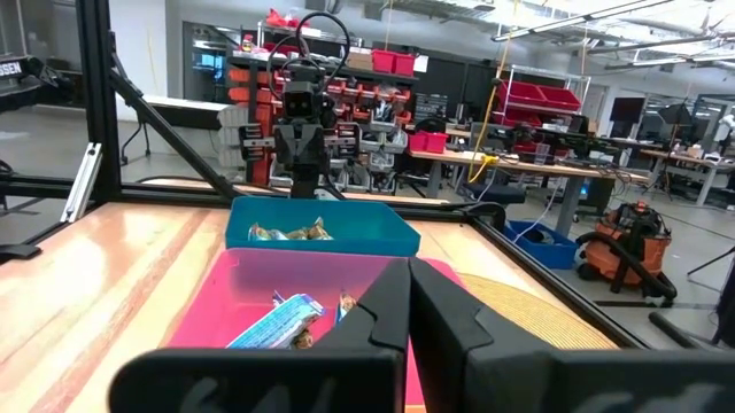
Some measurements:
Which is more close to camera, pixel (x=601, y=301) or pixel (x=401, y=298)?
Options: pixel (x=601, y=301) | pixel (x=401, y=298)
pixel (x=401, y=298)
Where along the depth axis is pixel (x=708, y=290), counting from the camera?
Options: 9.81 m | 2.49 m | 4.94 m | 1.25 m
2.49 m
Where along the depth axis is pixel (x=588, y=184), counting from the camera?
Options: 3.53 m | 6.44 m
3.53 m
